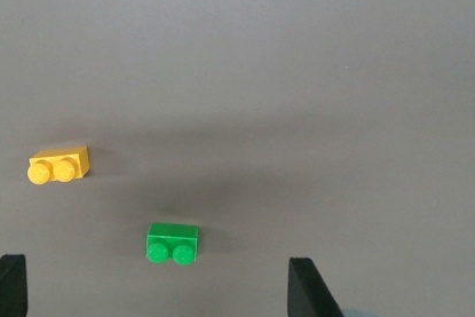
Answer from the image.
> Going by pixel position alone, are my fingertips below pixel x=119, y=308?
no
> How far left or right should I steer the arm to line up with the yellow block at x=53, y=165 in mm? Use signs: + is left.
+150
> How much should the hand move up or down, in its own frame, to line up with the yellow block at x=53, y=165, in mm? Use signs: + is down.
+49
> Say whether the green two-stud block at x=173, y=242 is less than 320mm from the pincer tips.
no
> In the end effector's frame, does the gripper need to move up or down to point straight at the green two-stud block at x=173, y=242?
down
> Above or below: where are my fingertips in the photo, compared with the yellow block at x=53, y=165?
below
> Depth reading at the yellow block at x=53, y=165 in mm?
526
